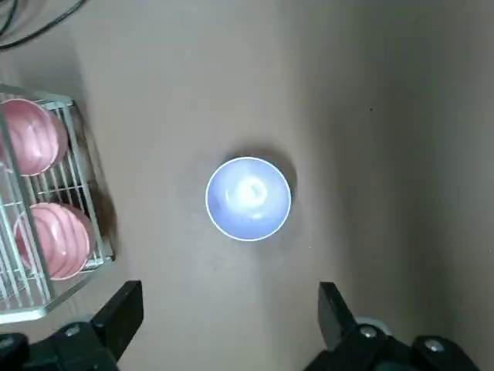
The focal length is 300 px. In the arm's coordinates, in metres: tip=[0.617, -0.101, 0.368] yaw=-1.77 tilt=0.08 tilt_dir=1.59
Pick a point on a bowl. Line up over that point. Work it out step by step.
Bowl: at (248, 191)
Going straight down, the gripper lands at: (262, 189)
Error right in the image ≈ -0.025 m
Error up in the image ≈ -0.003 m
Image right, in the arm's axes = (cos(yaw), sin(yaw)) = (cos(-1.77), sin(-1.77)) = (-0.198, -0.980)
Image up, in the arm's axes = (-sin(yaw), cos(yaw)) = (0.980, -0.198)
Move = error right × image right + error up × image up = -0.025 × (-0.198, -0.980) + (-0.003) × (0.980, -0.198) = (0.002, 0.025) m
New position = tip + move = (0.617, -0.101) + (0.002, 0.025) = (0.619, -0.076) m
Distance to move = √(0.002² + 0.025²) = 0.025 m
Lined up before the move (within 0.02 m)? 0.025 ≥ 0.02, so no
